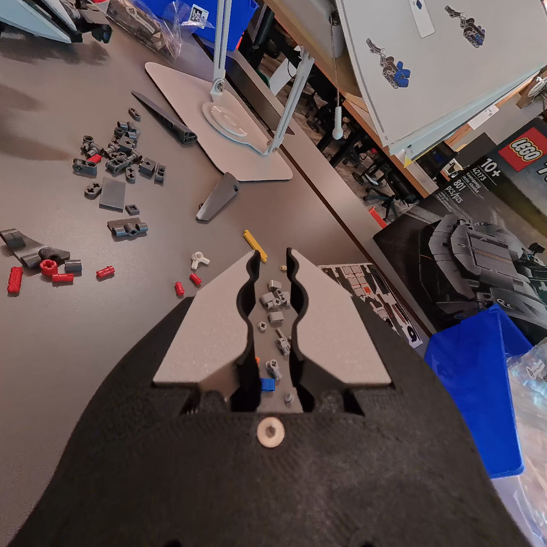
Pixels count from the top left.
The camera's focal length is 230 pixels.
Compare the depth of pixel (x=495, y=73) and pixel (x=280, y=135). Which is farther?
pixel (x=280, y=135)

what is distance of pixel (x=459, y=295) to the camera
I need it in millimetres.
387 mm

Between pixel (x=29, y=238) and pixel (x=513, y=328), which is nearer the lens?
pixel (x=29, y=238)

i need the depth for pixel (x=211, y=489)
I need it in millimetres.
41 mm

Is pixel (x=455, y=91) at less than 480 mm from the camera? Return a boolean.
true

